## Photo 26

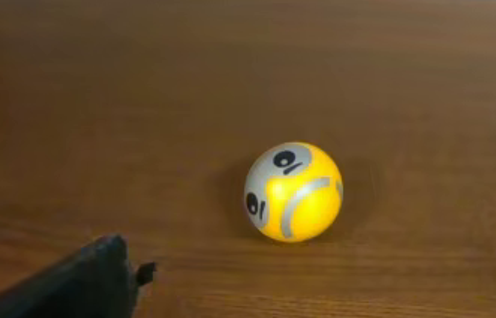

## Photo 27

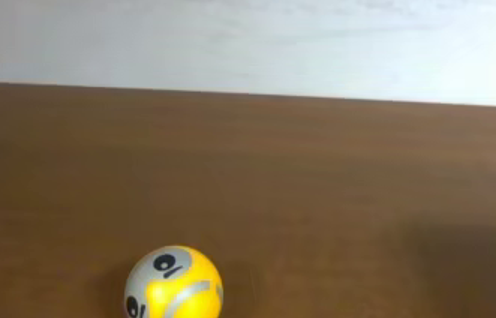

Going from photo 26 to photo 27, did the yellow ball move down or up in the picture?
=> Down.
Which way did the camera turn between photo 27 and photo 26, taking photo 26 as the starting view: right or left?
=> Right.
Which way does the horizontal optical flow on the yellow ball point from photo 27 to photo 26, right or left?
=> Right.
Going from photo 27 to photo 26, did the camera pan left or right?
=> Left.
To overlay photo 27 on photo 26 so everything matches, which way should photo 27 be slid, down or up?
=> Up.
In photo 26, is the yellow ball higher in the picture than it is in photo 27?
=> Yes.
